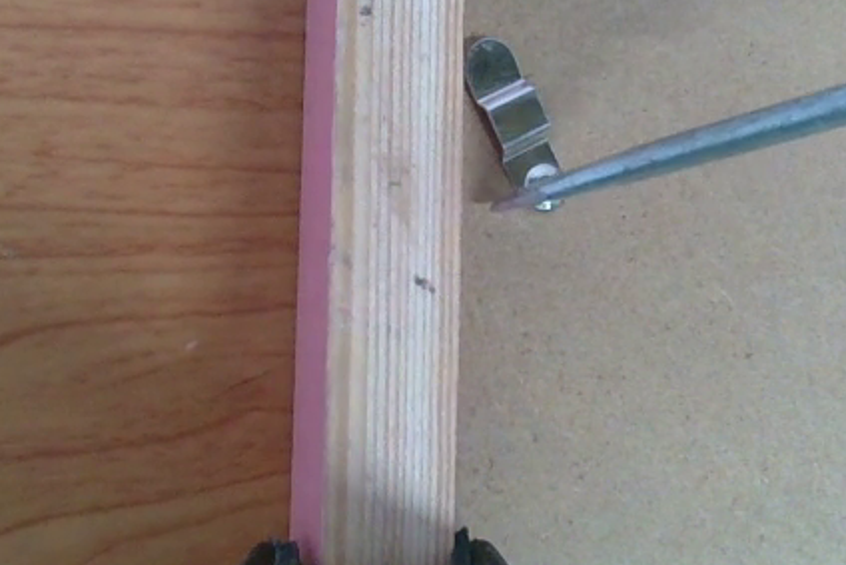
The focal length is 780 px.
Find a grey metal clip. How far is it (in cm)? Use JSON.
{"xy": [497, 84], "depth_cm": 10.3}
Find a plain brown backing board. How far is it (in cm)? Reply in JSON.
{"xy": [733, 378], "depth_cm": 11.5}
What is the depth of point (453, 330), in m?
0.09
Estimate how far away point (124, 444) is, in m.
0.10
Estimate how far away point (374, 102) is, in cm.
8.6
